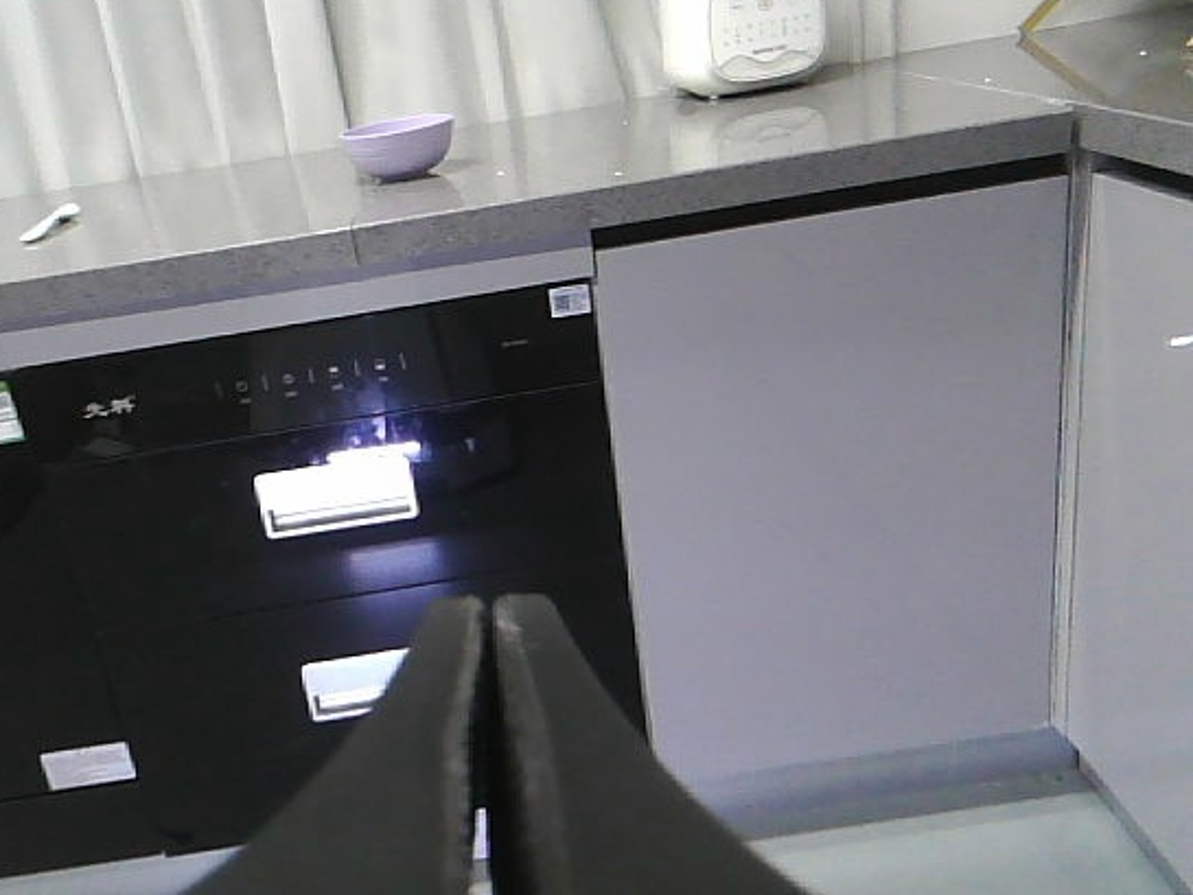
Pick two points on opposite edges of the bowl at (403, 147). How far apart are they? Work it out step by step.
True span ≈ 11.3 cm
Edges: (349, 157), (448, 140)
Span in the image = sqrt((448 - 349)^2 + (157 - 140)^2) = 100 px
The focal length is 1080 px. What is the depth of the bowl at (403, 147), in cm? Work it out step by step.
Depth = focal length * true span / span in the image = 1080 * 11.3 / 100 = 122.0 cm
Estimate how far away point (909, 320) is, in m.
1.088
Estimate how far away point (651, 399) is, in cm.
111.1
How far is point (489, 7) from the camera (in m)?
1.573
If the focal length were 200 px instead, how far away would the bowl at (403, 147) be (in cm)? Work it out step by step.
Depth = focal length * true span / span in the image = 200 * 11.3 / 100 = 22.6 cm
